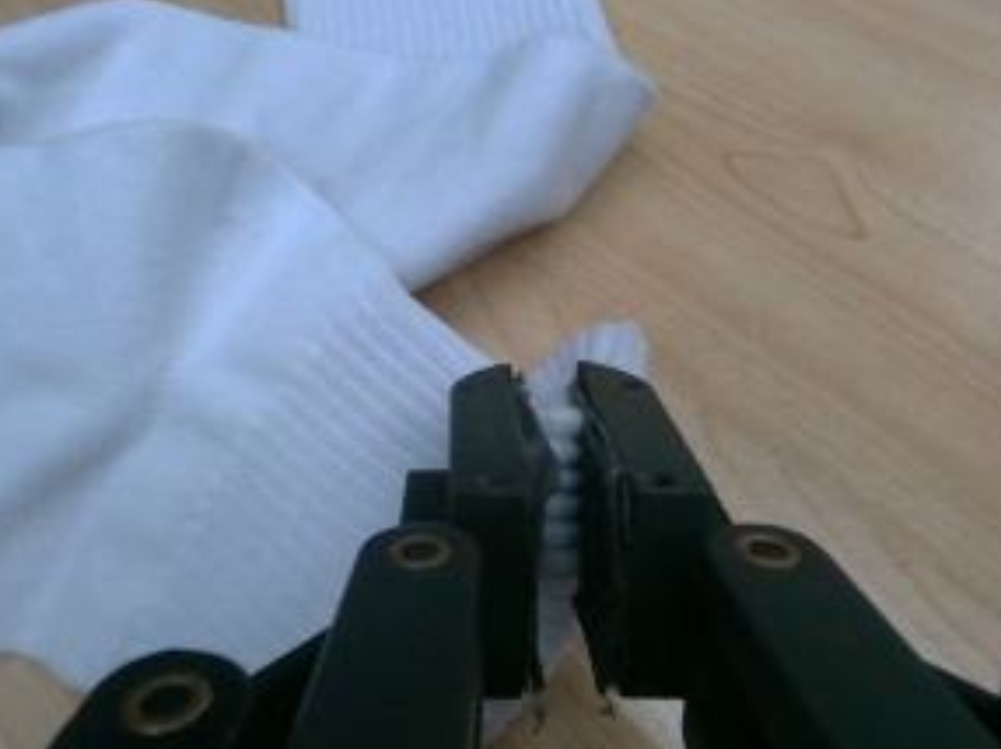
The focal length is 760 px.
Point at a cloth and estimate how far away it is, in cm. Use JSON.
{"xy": [99, 369], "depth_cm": 10.5}
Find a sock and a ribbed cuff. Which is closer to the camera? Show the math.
Sock: at (449, 148), depth ~ 13.6 cm
Ribbed cuff: at (404, 8), depth ~ 17.0 cm
Comparison: 13.6 < 17.0
Answer: sock
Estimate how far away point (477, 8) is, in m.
0.169
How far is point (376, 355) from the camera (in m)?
0.103
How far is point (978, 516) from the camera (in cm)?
12.0
